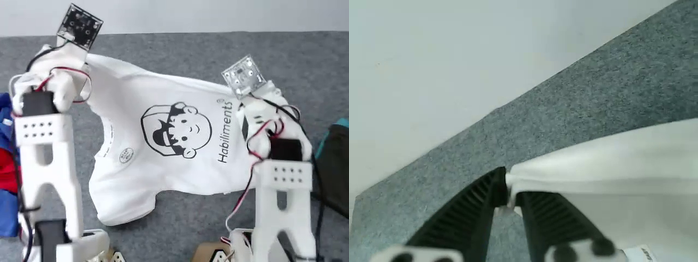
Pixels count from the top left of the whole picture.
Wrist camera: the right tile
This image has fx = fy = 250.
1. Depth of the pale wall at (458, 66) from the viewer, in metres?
0.376
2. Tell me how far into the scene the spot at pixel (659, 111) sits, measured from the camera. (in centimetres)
31.1
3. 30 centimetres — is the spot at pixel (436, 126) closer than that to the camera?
no
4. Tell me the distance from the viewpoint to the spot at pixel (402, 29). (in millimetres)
321
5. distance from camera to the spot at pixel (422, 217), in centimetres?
42.7
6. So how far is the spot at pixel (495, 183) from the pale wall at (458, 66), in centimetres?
30.2
